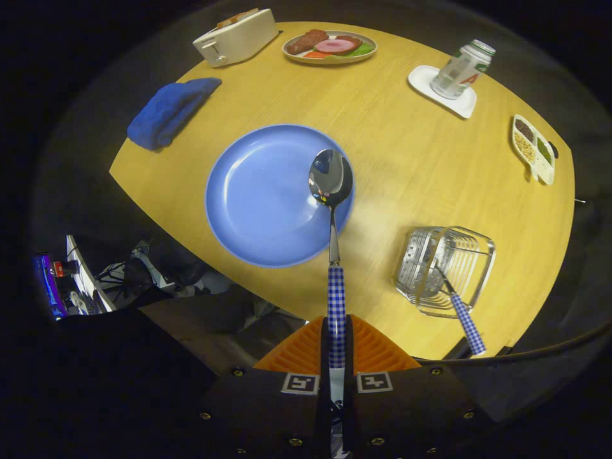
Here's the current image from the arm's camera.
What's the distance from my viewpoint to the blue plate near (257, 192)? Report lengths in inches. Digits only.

11.0

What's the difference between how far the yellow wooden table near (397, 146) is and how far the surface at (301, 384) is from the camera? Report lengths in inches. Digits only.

7.8

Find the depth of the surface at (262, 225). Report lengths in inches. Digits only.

11.0

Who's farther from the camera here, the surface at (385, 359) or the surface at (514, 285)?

surface at (514, 285)

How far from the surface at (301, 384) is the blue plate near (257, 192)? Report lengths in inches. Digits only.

10.3

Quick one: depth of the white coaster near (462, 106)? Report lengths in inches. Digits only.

8.9

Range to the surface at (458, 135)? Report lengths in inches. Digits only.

9.3

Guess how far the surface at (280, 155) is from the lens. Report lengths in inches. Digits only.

10.7

